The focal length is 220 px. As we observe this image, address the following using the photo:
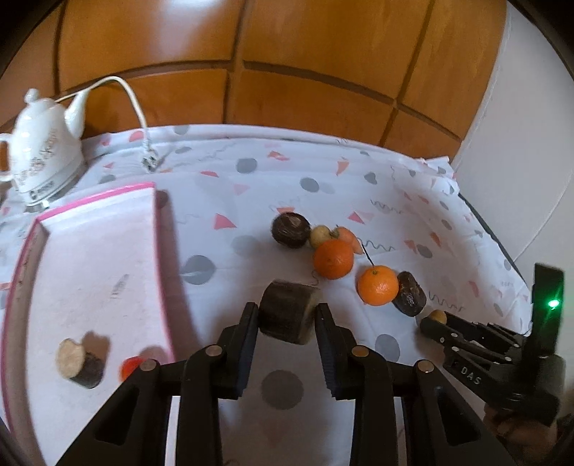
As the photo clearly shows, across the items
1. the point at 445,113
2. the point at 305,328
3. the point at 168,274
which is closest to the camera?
the point at 305,328

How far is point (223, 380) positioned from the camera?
0.195ft

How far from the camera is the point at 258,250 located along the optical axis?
220 millimetres

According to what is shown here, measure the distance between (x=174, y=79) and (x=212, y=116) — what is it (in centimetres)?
11.3

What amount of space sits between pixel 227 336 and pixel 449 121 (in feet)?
2.58

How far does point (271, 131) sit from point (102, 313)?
415 millimetres

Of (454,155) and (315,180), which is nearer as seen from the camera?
(315,180)

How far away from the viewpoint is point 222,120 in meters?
0.39

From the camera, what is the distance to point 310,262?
0.23 meters

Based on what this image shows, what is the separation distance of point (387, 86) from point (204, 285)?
54.4 cm

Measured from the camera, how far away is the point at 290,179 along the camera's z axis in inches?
13.17

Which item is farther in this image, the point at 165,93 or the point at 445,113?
the point at 445,113

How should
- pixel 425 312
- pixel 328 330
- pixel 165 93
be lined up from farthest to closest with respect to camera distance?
pixel 165 93
pixel 425 312
pixel 328 330

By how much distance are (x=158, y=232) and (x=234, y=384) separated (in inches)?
7.49

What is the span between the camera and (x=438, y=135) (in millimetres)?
530

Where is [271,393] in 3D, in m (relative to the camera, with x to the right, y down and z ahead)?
(-0.011, 0.111, 0.125)

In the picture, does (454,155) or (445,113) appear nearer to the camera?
(445,113)

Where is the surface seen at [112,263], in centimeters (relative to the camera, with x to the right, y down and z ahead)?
(-16.8, 2.5, 16.3)

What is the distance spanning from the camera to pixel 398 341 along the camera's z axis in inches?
6.93

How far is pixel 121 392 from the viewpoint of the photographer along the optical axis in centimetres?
4.2

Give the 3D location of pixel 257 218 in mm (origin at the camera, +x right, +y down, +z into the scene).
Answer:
(-34, -16, 255)

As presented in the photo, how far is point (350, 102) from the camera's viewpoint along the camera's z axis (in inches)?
16.58

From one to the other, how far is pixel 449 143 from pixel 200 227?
0.79 m
